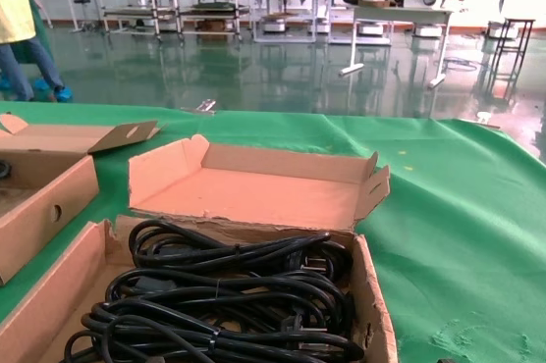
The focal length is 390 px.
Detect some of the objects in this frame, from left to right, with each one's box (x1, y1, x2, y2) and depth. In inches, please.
- brown cardboard box: [197, 20, 228, 41]; 201.0 in
- white folding table: [340, 7, 453, 88]; 110.4 in
- black stool: [488, 18, 535, 92]; 152.7 in

